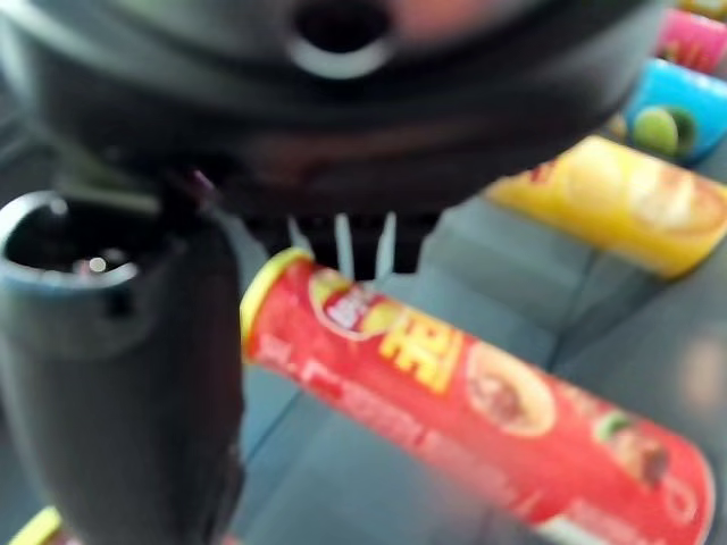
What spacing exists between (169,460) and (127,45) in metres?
0.066

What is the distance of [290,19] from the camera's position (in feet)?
0.131

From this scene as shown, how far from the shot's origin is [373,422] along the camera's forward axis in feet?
0.283

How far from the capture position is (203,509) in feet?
0.246

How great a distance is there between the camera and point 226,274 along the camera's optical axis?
0.067 meters

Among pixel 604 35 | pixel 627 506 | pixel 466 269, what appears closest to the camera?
pixel 604 35

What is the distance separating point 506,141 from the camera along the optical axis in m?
0.051

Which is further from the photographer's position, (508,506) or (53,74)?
(508,506)

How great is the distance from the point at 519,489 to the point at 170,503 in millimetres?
71

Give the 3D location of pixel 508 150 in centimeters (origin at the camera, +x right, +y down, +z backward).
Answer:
(2.3, -2.1, -5.3)

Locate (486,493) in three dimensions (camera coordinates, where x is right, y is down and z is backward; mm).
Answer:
(28, 46, -76)

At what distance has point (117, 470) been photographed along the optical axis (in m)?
0.060

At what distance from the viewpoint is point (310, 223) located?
0.103 m

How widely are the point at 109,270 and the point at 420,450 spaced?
73mm

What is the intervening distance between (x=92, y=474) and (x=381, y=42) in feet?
0.270

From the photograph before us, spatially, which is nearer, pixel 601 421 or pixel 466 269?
pixel 601 421

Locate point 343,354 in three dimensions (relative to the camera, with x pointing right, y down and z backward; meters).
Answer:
(-0.004, 0.017, -0.083)

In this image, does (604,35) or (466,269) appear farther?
(466,269)

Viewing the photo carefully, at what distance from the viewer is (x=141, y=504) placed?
2.55 inches

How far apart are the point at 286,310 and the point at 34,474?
5.8 cm

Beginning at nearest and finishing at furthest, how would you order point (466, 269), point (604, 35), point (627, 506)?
point (604, 35) → point (627, 506) → point (466, 269)

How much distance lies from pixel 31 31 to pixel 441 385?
0.087m

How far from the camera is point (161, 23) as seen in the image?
0.040 meters
